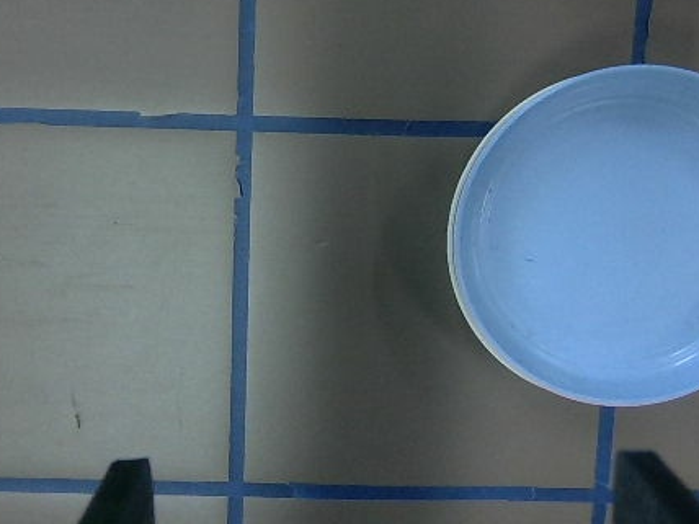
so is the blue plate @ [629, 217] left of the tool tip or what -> nope
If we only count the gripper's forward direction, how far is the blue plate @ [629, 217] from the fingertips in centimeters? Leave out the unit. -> 32.1
